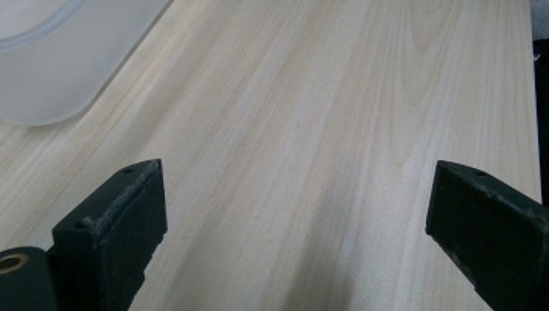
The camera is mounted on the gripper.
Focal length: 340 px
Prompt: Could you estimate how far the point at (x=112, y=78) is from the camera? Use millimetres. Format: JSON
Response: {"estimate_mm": 152}

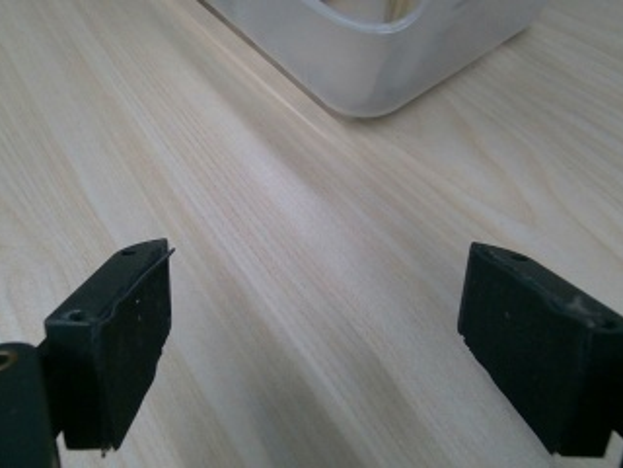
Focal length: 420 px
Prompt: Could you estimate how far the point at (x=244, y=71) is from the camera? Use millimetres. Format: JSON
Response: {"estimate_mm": 199}

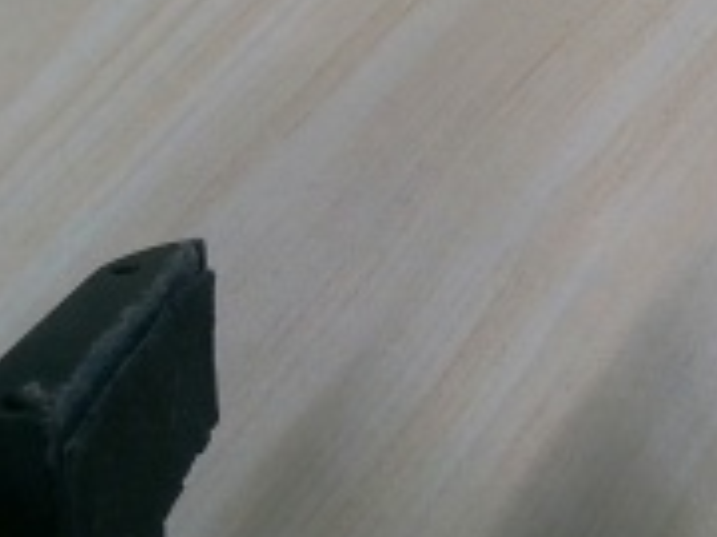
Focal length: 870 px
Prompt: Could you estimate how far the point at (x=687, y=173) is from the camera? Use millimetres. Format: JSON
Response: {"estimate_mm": 143}

